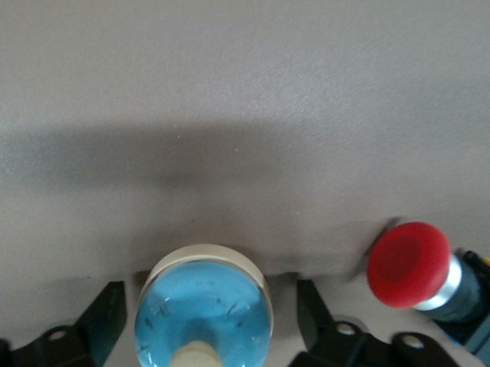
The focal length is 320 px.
| sensor-to-red-capped push button located at [407, 268] distance | 5.0in |
| wrist-cam end effector alignment to the red-capped push button located at [407, 268] | Right by 3.2in, up by 1.0in |
